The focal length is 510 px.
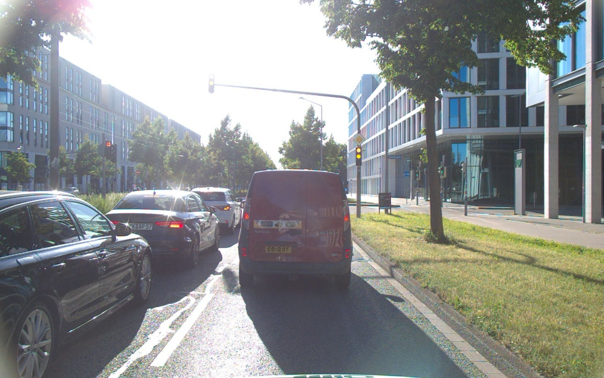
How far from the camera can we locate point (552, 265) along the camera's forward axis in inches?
377

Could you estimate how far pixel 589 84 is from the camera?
2517 centimetres

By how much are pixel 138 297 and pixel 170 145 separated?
73.9 metres

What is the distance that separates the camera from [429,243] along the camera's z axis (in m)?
12.7

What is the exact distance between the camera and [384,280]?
28.9ft

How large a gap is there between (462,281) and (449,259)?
7.84 feet

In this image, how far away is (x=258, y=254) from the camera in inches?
293

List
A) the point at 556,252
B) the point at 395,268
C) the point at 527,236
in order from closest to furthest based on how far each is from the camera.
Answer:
1. the point at 395,268
2. the point at 556,252
3. the point at 527,236

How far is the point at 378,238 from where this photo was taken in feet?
46.5

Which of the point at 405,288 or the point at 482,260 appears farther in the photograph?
the point at 482,260

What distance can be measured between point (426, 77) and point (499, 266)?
5.47 m

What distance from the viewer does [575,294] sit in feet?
23.1

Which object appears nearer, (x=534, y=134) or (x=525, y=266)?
(x=525, y=266)

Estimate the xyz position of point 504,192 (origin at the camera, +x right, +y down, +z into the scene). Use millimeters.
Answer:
(20569, 647, 52999)

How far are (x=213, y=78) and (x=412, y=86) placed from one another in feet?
38.5

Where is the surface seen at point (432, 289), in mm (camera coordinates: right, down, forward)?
(1816, 1424, 7352)

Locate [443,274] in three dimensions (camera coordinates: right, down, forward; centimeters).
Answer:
(222, 138, 826)

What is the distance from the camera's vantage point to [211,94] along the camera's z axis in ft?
75.8

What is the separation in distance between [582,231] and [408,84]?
35.6 ft

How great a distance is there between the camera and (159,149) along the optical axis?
67.8m

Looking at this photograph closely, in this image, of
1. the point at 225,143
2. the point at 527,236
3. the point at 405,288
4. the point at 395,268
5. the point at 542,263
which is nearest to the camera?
the point at 405,288

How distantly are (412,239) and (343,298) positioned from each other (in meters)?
7.24

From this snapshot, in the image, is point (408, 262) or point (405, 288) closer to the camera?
point (405, 288)
